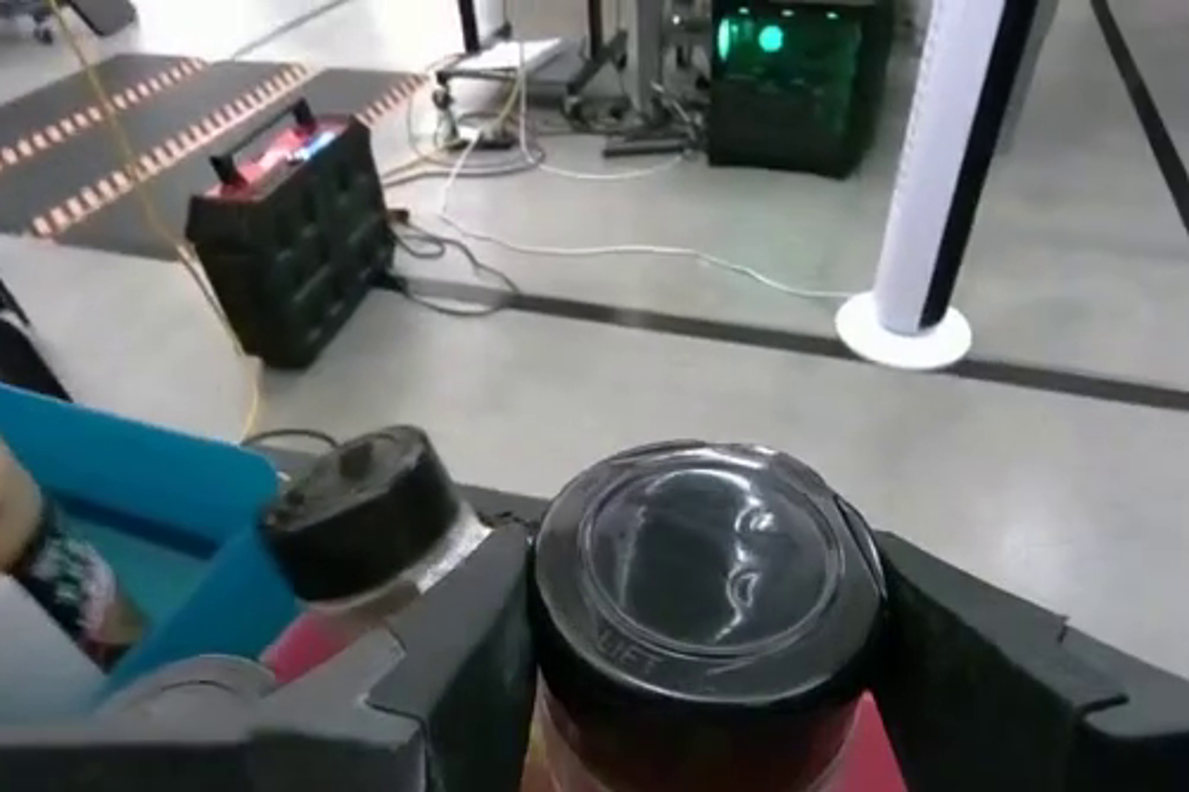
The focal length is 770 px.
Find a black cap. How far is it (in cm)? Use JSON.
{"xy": [361, 518], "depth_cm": 14.8}
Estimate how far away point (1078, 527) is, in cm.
128.7
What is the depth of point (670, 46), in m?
2.582
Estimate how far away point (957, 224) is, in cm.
158.9
